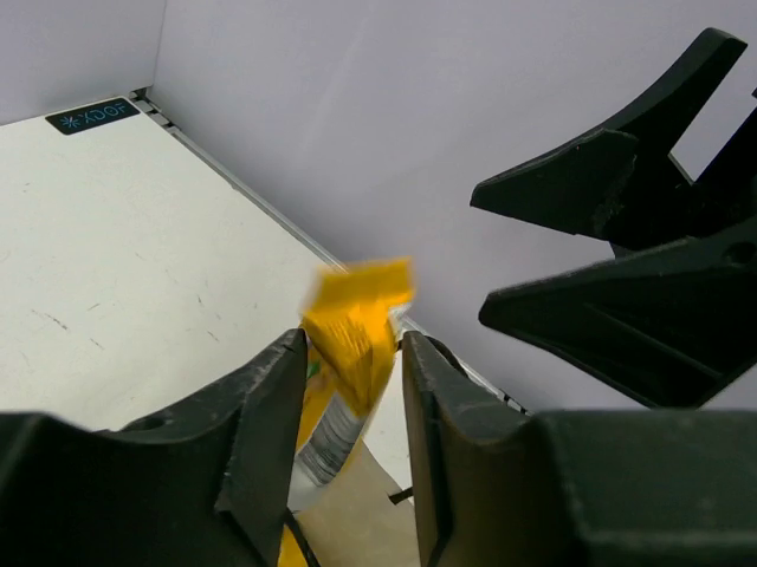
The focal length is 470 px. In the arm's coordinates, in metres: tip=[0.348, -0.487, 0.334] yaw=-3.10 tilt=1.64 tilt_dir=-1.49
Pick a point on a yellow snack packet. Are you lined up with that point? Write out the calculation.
Yellow snack packet: at (350, 325)
Where the gripper would land if it went straight down: (352, 340)
Gap right in the picture ≈ -0.004 m
Gap up in the picture ≈ 0.000 m
Picture right, in the arm's axes = (cos(yaw), sin(yaw)) = (cos(-3.10), sin(-3.10)) = (-0.999, -0.042)
Picture up, in the arm's axes = (-sin(yaw), cos(yaw)) = (0.042, -0.999)
Move = gap right × picture right + gap up × picture up = -0.004 × (-0.999, -0.042) + 0.000 × (0.042, -0.999) = (0.004, 0.000) m
New position = tip + move = (0.348, -0.487) + (0.004, 0.000) = (0.352, -0.487) m
Length of the move = √(0.004² + 0.000²) = 0.004 m
Lined up (within 0.02 m)? 0.004 < 0.02, so yes
